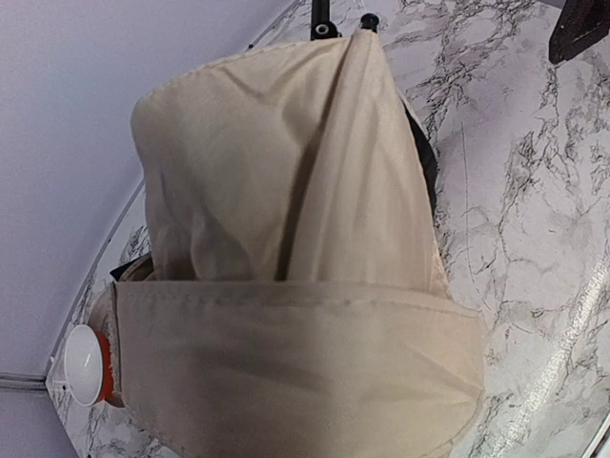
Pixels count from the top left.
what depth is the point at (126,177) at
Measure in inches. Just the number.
20.1
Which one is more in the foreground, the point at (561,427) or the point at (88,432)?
point at (561,427)
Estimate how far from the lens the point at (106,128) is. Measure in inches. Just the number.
17.3
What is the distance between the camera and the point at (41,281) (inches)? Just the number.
17.6
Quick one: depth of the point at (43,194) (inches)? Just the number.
15.6
